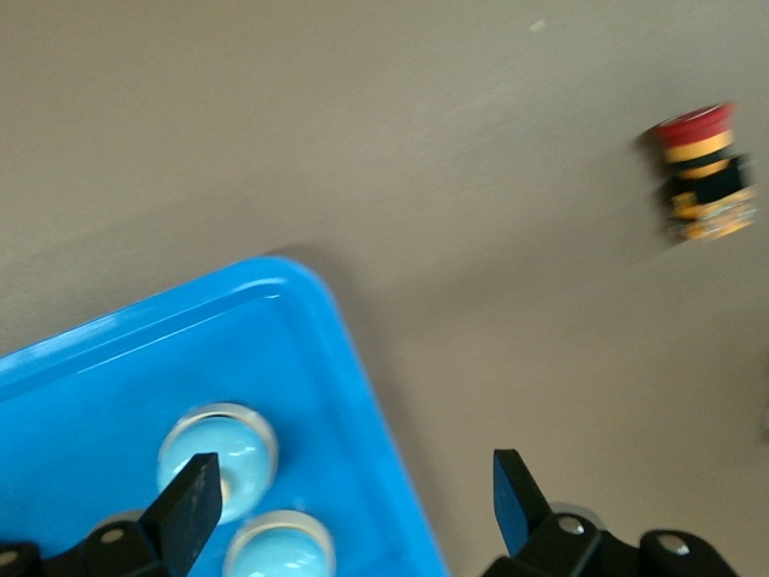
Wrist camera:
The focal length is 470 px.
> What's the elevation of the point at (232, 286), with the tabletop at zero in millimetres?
37 millimetres
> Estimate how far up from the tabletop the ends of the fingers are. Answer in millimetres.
124 millimetres
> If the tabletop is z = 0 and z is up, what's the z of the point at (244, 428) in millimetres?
20 millimetres
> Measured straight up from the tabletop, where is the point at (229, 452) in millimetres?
34 millimetres
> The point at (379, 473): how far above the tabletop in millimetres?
30 millimetres
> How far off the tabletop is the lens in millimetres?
278 millimetres
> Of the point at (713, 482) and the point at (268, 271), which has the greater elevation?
the point at (268, 271)
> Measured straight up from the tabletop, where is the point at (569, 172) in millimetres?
0 millimetres
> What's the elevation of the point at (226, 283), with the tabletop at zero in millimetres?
36 millimetres
